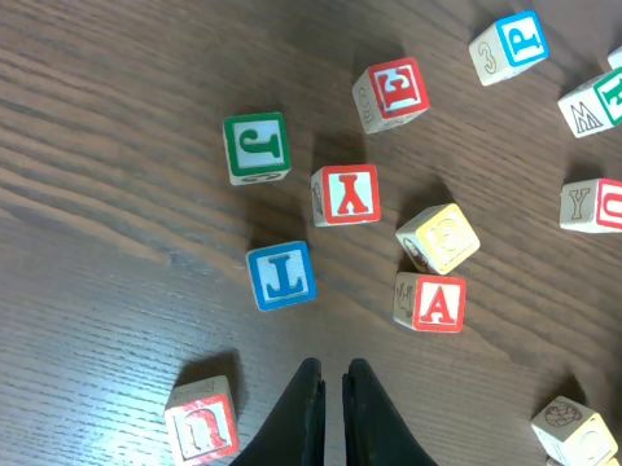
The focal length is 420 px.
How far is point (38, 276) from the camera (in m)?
0.212
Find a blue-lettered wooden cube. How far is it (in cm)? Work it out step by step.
Pixel: (281, 277)
Opposite edges: (275, 244), (288, 305)
Apparent size = sqrt((288 - 275)^2 + (305 - 244)^2) = 62 px
Actual size: about 3.1 cm
Depth = focal length * actual size / apparent size = 420 * 3.1 / 62 = 21.0 cm
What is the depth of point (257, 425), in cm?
23.5
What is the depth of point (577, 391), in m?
0.286
